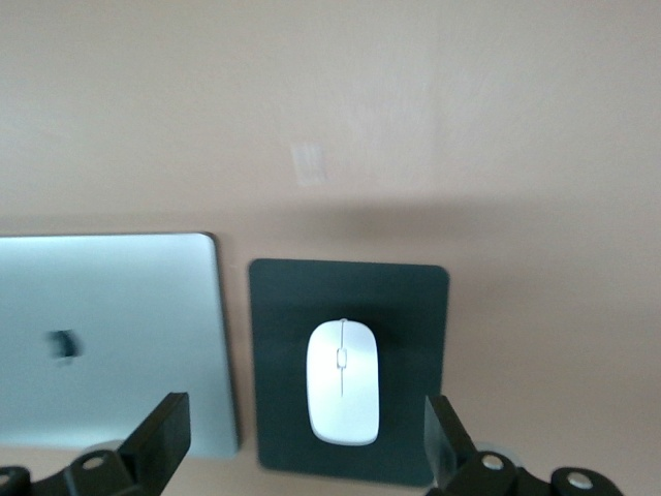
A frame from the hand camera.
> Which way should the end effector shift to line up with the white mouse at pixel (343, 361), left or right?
Right.
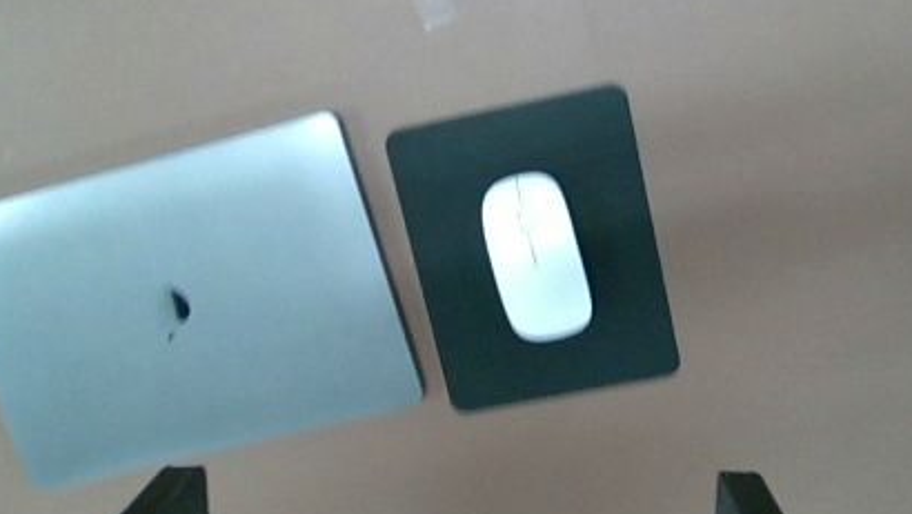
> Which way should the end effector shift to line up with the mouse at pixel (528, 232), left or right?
Right.
